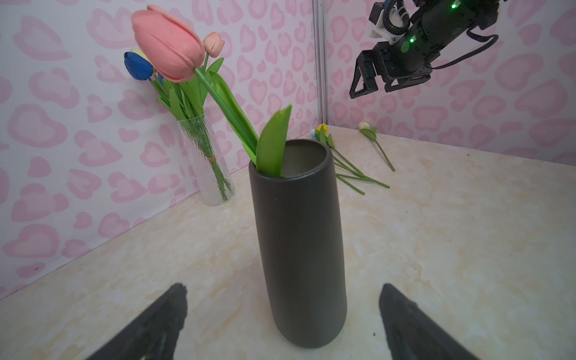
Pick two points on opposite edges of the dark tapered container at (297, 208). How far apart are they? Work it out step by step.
Physical size ≈ 7.4 cm
Opposite edges: (260, 249), (342, 238)
Size in the image = √((342 - 260)² + (249 - 238)²) = 83 px
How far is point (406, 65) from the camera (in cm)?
33.0
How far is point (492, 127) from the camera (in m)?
0.522
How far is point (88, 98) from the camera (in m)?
0.400
